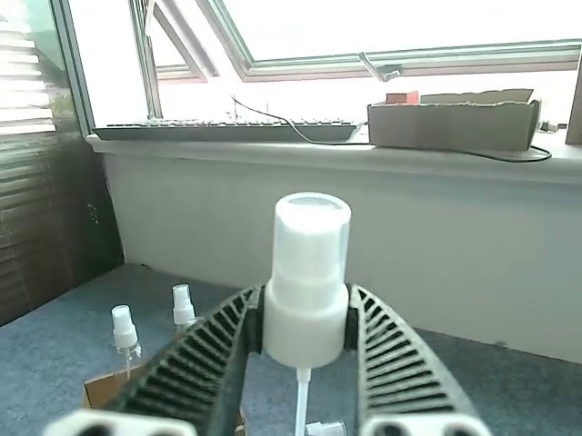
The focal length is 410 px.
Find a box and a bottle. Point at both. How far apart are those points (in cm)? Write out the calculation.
Box: at (102, 388), depth ~ 48.5 cm
Bottle: at (128, 345), depth ~ 43.6 cm
Offset across the image ~ 8.4 cm
Depth offset = 48.5 - 43.6 = 4.9 cm
Straight-line distance = sqrt(offset across the image**2 + depth offset**2) = sqrt(8.4**2 + 4.9**2) = 9.7 cm
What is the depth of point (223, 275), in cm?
75.2
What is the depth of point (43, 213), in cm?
72.4
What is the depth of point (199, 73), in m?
1.12
